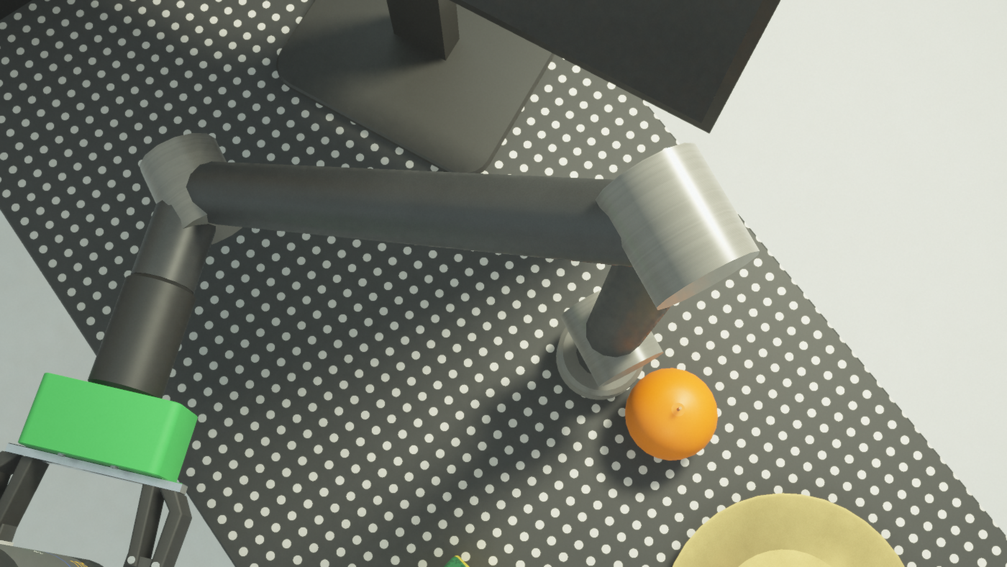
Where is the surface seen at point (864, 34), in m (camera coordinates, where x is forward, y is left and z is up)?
(1.670, -0.599, 0.412)

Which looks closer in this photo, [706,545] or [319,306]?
[706,545]

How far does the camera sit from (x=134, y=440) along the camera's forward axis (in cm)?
61.6

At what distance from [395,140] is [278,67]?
128 millimetres

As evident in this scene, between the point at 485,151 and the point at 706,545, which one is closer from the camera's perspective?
the point at 706,545

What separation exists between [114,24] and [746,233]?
2.307 feet

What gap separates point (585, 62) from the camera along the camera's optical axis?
2.466 ft

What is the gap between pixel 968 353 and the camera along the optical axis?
154.8 centimetres

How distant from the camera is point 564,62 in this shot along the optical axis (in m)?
0.928

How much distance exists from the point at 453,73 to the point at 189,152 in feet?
1.010

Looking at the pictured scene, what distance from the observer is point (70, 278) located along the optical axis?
2.893 feet

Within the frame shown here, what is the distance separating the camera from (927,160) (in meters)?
1.620

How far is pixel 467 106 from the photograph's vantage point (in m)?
0.908

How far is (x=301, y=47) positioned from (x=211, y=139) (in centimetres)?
25.3

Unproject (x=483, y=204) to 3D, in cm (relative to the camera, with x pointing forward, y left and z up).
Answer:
(52.4, 1.1, 4.1)

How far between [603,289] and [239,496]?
398 millimetres

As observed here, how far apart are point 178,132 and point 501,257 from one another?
316mm

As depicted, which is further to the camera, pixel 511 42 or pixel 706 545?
pixel 511 42

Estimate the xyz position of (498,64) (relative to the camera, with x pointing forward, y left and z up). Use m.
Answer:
(0.917, 0.005, 0.199)

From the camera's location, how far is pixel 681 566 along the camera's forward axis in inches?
31.93

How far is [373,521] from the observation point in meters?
0.834
